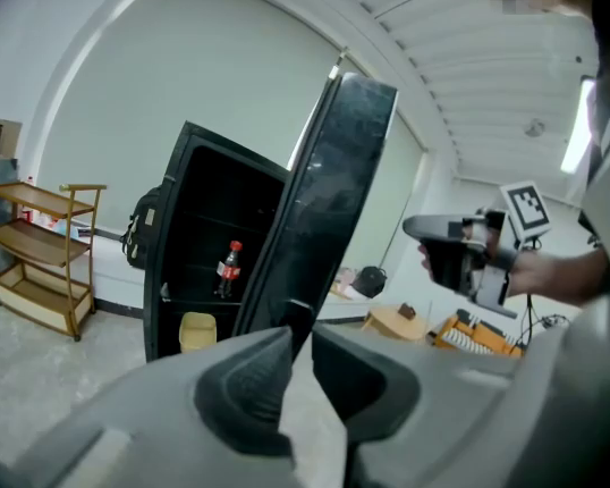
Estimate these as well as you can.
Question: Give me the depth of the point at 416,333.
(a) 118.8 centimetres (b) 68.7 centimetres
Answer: a

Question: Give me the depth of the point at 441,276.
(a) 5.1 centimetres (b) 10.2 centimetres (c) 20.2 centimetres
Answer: c

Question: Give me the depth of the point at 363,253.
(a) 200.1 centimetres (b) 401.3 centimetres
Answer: a

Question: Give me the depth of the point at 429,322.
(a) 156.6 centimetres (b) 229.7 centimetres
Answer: a

